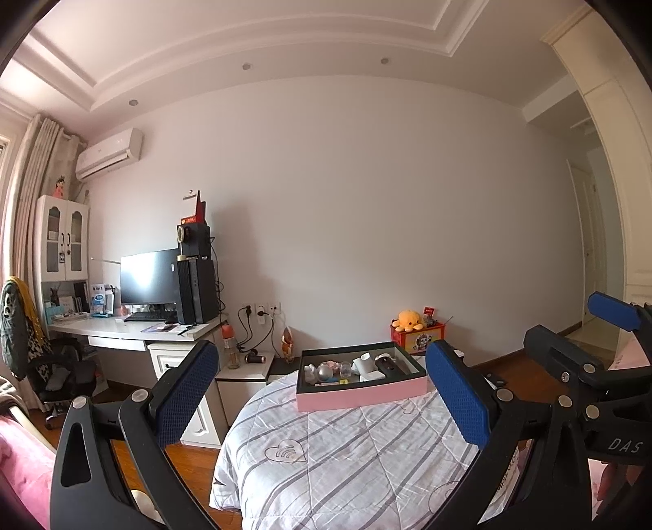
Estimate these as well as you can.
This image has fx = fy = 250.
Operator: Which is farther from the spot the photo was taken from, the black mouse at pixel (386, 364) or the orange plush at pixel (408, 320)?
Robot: The orange plush
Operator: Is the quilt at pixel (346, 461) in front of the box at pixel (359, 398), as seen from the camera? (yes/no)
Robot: Yes
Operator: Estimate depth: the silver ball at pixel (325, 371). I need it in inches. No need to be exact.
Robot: 23 in
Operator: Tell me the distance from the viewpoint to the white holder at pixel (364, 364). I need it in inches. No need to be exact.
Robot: 23 in
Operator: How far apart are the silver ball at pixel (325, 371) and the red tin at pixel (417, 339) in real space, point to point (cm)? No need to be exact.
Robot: 106 cm
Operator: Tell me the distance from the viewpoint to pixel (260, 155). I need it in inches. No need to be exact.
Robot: 64 in
